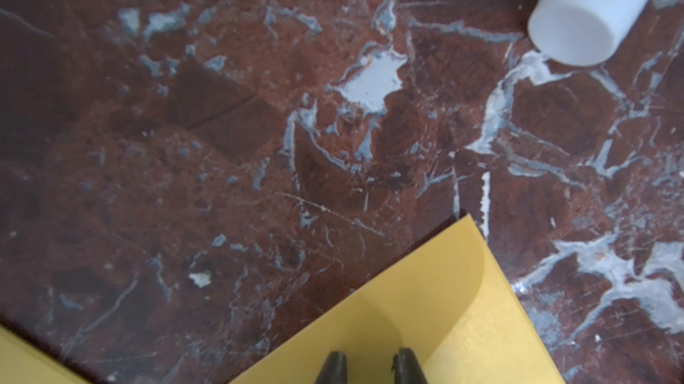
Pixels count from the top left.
Measured left/right from the fingertips, the yellow envelope at <431, 347> sits twenty millimetres right.
Viewed through the wrist-mounted camera, the yellow envelope at <431, 347> is displaced vertically from the gripper's boresight by two millimetres up.
The yellow envelope at <431, 347> lies at roughly ninety-nine millimetres from the camera.
